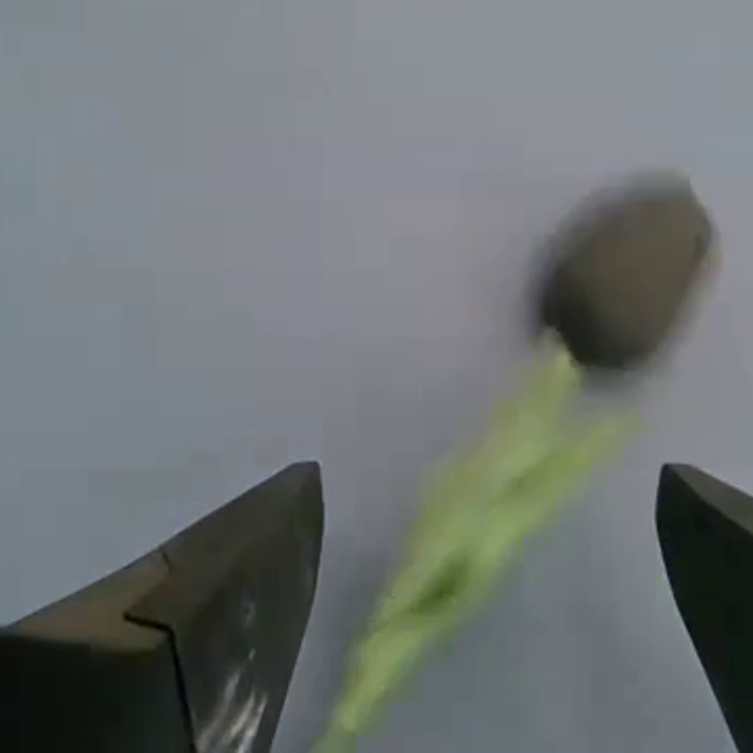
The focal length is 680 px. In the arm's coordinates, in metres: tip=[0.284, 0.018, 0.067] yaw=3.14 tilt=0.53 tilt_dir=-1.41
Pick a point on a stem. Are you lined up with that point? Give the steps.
Stem: at (454, 563)
Where the gripper would land: (496, 494)
Gap right in the picture: about -0.009 m
Gap up in the picture: about -0.017 m
Picture right, in the arm's axes = (cos(yaw), sin(yaw)) = (cos(3.14), sin(3.14)) = (-1.000, 0.002)
Picture up, in the arm's axes = (-sin(yaw), cos(yaw)) = (-0.002, -1.000)
Move = gap right * picture right + gap up * picture up = -0.009 * (-1.000, 0.002) + (-0.017) * (-0.002, -1.000) = (0.009, 0.017) m
New position = tip + move = (0.284, 0.018) + (0.009, 0.017) = (0.293, 0.035) m
Distance to move = sqrt(0.009^2 + 0.017^2) = 0.019 m
Lined up (within 0.02 m)? 0.019 < 0.02, so yes
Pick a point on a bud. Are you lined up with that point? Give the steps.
Bud: at (626, 268)
Where the gripper would land: (496, 494)
Gap right in the picture: about 0.032 m
Gap up in the picture: about 0.053 m
Picture right, in the arm's axes = (cos(yaw), sin(yaw)) = (cos(3.14), sin(3.14)) = (-1.000, 0.002)
Picture up, in the arm's axes = (-sin(yaw), cos(yaw)) = (-0.002, -1.000)
Move = gap right * picture right + gap up * picture up = 0.032 * (-1.000, 0.002) + 0.053 * (-0.002, -1.000) = (-0.032, -0.053) m
New position = tip + move = (0.284, 0.018) + (-0.032, -0.053) = (0.252, -0.035) m
Distance to move = sqrt((-0.032)^2 + (-0.053)^2) = 0.062 m
Lined up (within 0.02 m)? 0.062 >= 0.02, so no
